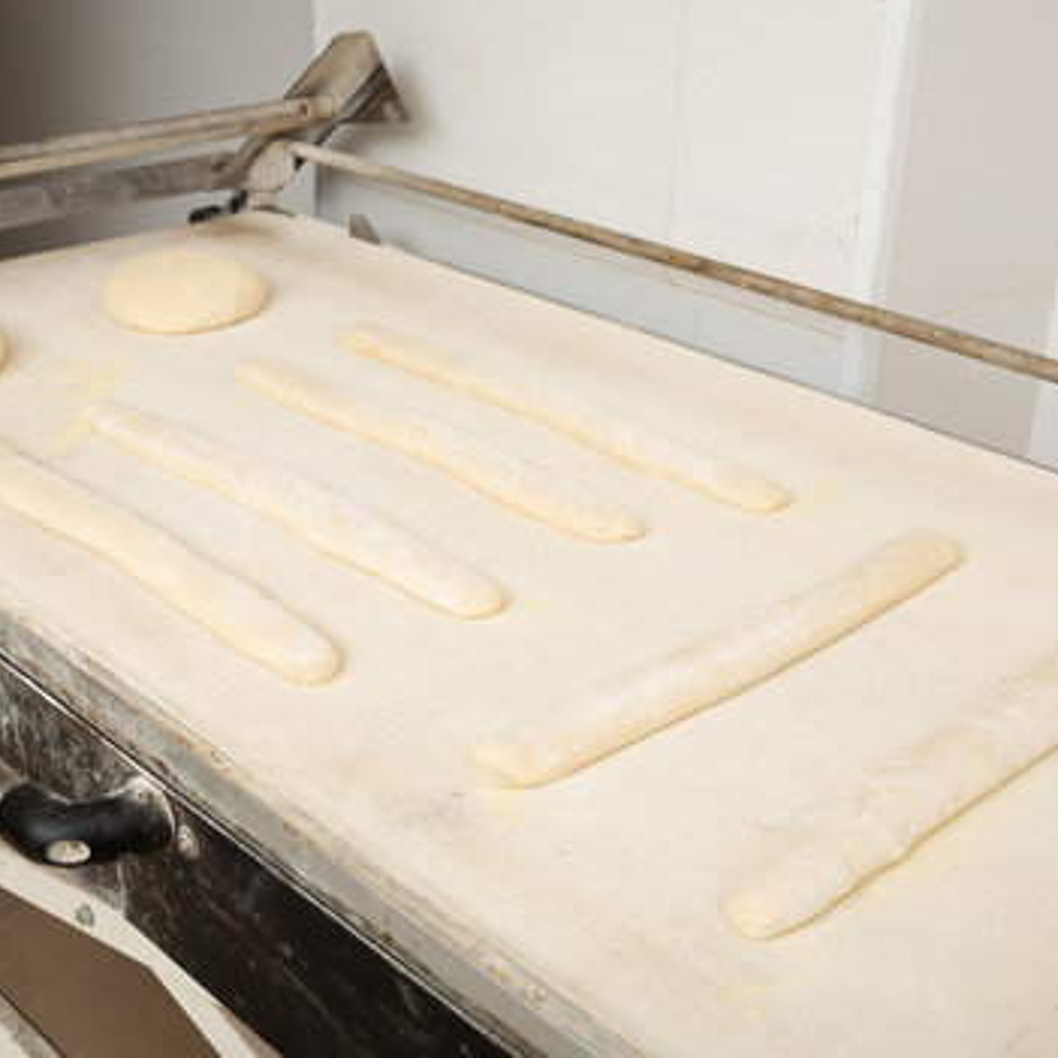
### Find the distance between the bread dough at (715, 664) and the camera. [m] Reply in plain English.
The bread dough at (715, 664) appears at a camera distance of 2.03 metres.

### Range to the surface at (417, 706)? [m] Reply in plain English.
The photo places the surface at (417, 706) at a depth of 2.01 metres.

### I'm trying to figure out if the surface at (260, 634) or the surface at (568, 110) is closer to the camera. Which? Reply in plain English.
Comparing the surface at (260, 634) and the surface at (568, 110), the smaller distance from the camera belongs to the surface at (260, 634).

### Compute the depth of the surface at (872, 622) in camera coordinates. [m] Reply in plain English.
The surface at (872, 622) is at a depth of 2.13 metres.

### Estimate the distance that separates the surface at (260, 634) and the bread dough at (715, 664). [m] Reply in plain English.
The distance separating the surface at (260, 634) and the bread dough at (715, 664) is roughly 0.37 metres.

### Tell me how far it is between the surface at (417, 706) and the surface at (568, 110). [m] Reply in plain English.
As the crow flies, the surface at (417, 706) to the surface at (568, 110) is 1.01 metres.

